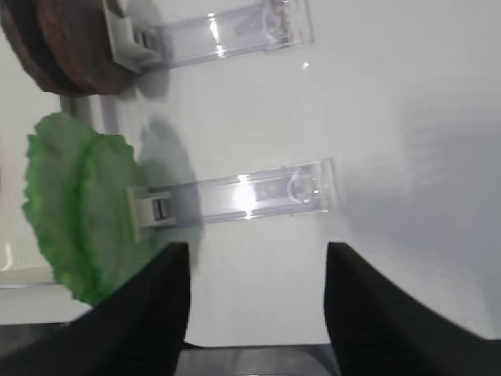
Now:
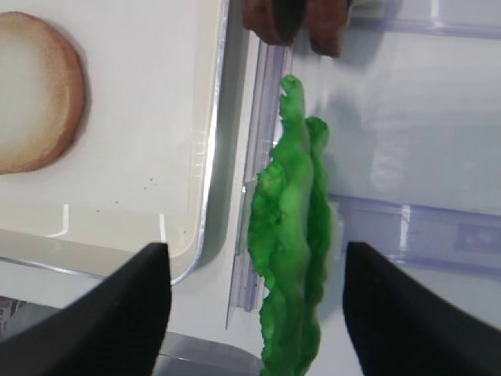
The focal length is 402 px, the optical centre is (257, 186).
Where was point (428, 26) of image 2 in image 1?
[194, 59]
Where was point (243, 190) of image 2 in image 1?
hidden
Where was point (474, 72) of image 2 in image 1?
[230, 80]
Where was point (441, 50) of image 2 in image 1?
[207, 72]
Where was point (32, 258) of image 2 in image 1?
out of view
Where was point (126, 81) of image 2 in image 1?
[17, 148]
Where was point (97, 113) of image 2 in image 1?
[3, 174]
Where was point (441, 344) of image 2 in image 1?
on the gripper
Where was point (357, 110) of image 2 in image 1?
[168, 125]
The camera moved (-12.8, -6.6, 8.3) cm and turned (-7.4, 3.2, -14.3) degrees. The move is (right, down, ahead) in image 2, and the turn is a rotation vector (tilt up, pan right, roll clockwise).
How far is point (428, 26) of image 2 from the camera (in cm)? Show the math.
Same point in image 1: (194, 59)
Lens distortion: small
Corrected for the turn = (194, 59) rotated by (7.4, -3.2, 14.3) degrees = (209, -17)
Disparity in x = 209 − 428 = -219 px
Pixels from centre = 209 − 257 = -48 px
Depth = (focal length × move right − pixels from centre × move ahead) ÷ disparity = (402 × (-12.8) − (-48) × 8.3) ÷ (-219) = (-5145.6 − (-398.4)) ÷ (-219) = -4747.2 ÷ (-219) = 21.7 cm
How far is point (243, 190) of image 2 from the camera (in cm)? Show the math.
Same point in image 1: hidden, so can't triangulate
Depth ≈ 24.4 cm
